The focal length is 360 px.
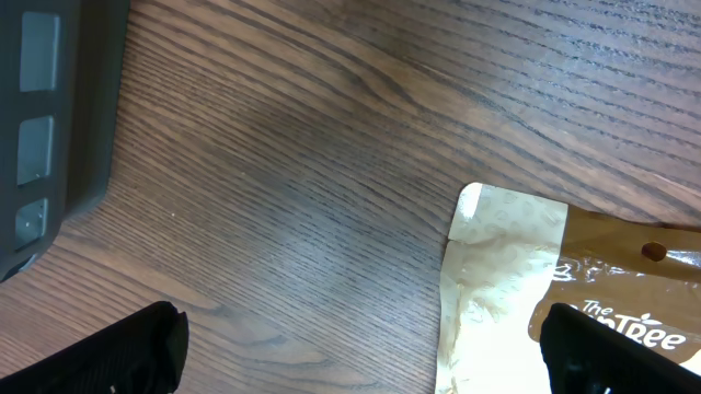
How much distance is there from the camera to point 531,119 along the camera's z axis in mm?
145

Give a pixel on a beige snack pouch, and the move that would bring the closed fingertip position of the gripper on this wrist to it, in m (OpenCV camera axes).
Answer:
(509,296), offset (0.075, 0.012, 0.071)

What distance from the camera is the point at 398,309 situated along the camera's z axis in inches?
7.40

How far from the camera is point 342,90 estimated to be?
0.511 feet

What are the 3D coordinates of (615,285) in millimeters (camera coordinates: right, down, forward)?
(107, 36, 144)

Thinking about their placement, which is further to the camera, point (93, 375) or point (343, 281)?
point (343, 281)

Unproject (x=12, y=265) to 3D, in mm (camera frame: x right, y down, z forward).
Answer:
(-137, 27, 142)

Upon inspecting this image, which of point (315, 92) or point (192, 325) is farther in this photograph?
point (192, 325)

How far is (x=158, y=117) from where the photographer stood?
0.18 meters

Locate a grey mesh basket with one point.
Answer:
(55, 109)

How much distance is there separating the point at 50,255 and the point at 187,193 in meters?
0.12

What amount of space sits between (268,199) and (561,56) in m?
0.14

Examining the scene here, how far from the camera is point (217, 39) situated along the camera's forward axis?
15.9 cm

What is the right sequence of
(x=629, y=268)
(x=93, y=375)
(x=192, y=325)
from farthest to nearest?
(x=192, y=325) > (x=629, y=268) > (x=93, y=375)

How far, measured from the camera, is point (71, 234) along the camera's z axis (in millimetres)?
218

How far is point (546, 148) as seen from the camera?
0.483ft

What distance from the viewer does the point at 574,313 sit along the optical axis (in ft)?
0.28

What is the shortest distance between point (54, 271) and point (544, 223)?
11.57 inches

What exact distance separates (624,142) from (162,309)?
0.17m
